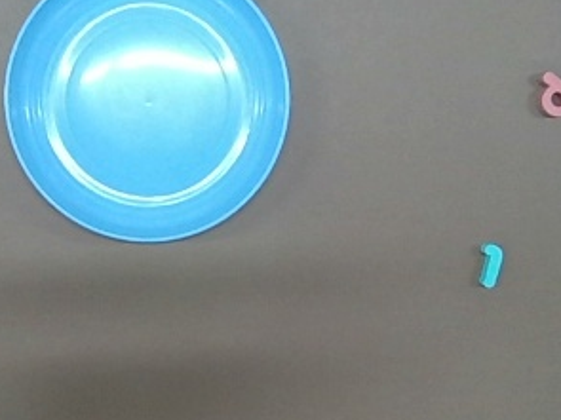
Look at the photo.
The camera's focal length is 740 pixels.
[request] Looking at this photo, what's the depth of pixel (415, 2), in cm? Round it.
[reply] I'd say 56 centimeters.
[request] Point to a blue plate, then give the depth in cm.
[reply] (147, 97), 52 centimeters
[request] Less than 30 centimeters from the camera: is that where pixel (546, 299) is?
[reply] No
